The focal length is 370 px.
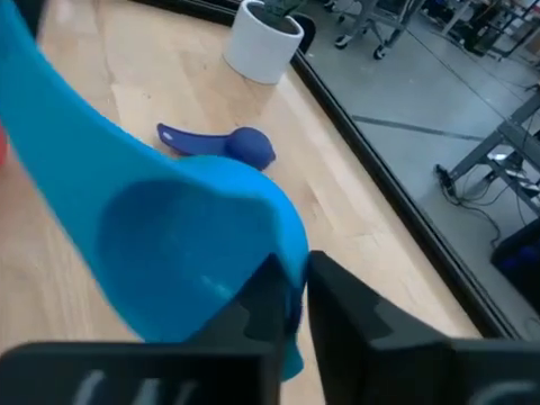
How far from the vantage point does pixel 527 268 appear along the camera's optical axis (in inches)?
80.19

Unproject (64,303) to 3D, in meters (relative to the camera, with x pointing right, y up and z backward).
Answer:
(-0.124, -0.061, -0.213)

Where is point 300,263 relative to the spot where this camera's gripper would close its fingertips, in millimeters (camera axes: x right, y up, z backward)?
(3, 2, 7)

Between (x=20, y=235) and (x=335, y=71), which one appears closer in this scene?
(x=20, y=235)

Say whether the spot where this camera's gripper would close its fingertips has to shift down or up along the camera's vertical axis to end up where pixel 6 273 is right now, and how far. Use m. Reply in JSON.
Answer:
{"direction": "down", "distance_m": 0.024}

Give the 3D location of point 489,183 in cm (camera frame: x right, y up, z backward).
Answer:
(160.7, 13.6, -271.3)

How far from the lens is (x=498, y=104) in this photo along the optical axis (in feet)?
13.590

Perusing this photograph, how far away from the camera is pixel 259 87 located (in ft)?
1.645

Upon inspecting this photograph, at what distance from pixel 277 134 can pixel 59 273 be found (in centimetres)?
29.1

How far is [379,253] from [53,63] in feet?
1.248

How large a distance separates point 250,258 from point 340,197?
30.9 centimetres

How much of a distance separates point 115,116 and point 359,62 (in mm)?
3408

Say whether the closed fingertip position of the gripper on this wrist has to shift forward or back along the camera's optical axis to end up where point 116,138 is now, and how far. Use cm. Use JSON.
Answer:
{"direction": "back", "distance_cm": 1.8}

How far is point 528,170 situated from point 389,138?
95.3 centimetres

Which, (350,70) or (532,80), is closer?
(350,70)

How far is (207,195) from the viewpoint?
0.107m

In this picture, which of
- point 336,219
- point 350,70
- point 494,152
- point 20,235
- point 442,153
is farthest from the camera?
point 350,70

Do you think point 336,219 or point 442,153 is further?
point 442,153

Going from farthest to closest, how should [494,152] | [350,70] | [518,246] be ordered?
1. [350,70]
2. [494,152]
3. [518,246]

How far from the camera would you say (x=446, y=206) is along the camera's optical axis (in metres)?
2.282

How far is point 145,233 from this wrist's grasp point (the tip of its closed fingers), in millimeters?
46

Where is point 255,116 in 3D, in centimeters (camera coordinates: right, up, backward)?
(-1.8, 10.6, -44.8)

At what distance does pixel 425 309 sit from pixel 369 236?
3.48 inches

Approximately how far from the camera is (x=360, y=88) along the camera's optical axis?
9.730 ft

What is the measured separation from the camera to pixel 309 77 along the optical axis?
0.567 metres

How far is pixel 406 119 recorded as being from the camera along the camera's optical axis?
292.6cm

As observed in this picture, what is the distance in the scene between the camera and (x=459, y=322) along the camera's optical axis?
1.195ft
